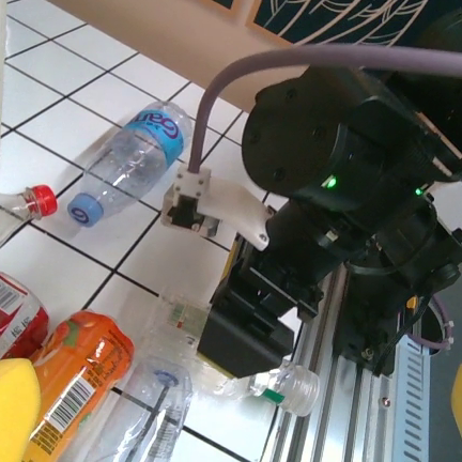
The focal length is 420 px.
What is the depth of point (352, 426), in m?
0.41
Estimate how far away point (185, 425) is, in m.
0.35
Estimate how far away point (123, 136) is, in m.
0.46
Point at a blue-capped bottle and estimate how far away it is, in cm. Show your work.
Pixel: (136, 157)
Opposite edges: (104, 144), (152, 185)
Span in pixels = sqrt((152 - 104)^2 + (185 - 144)^2) = 63 px
Physical span: about 6.7 cm
Distance = focal length * physical span / span in pixels = 420 * 6.7 / 63 = 44.7 cm
